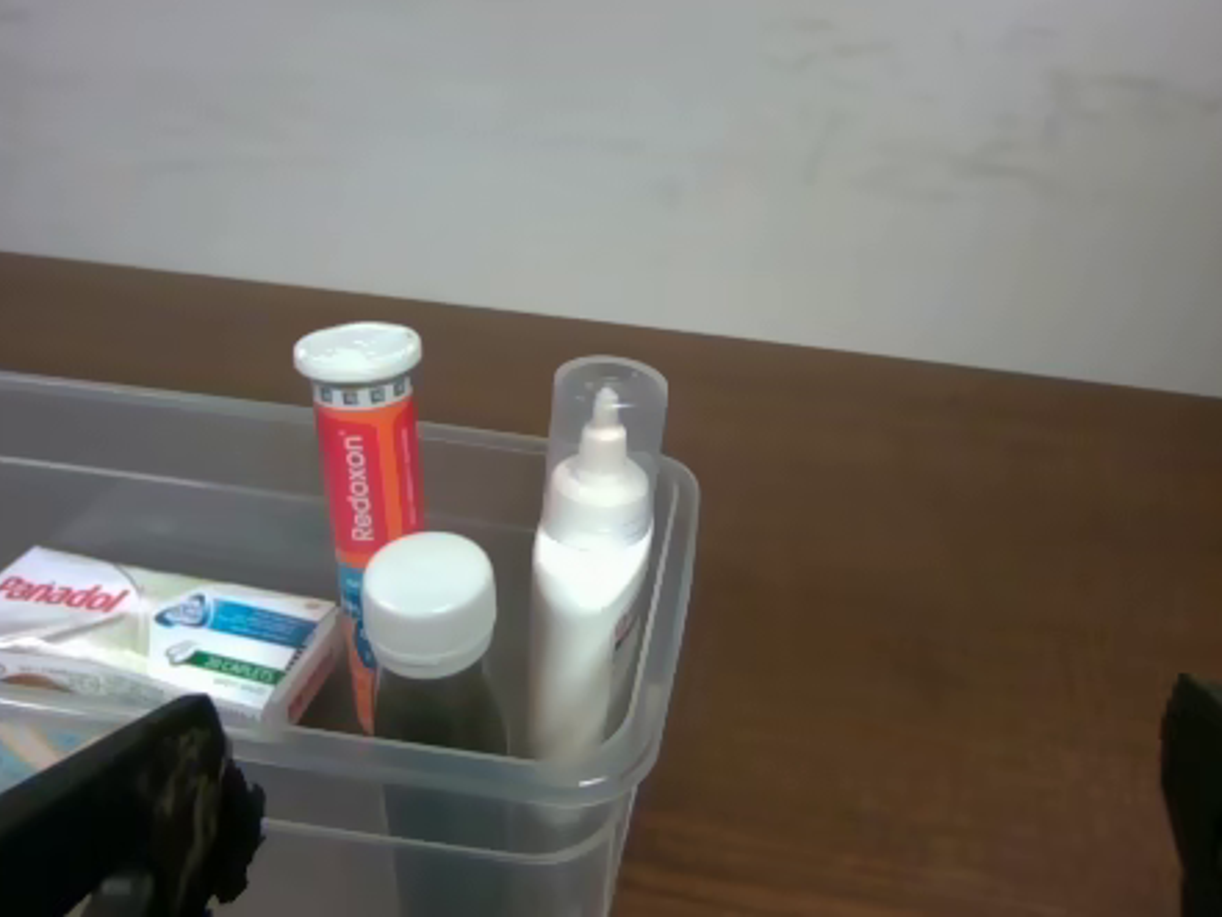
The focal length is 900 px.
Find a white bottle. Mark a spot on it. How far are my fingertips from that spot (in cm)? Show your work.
Where the fingertips would meet: at (657, 746), depth ~ 9.5 cm
White bottle: at (591, 547), depth ~ 24.0 cm
Forward = object depth - fingertip depth = 24.0 - 9.5 = 14.5 cm
Right of the fingertips ~ -1.8 cm
Down from the fingertips ~ 0.0 cm
Total distance = sqrt(forward**2 + right**2 + down**2) = sqrt(14.5**2 + (-1.8)**2 + 0.0**2) = 14.6 cm
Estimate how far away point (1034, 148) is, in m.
0.544
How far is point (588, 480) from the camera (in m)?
0.236
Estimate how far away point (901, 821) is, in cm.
29.3
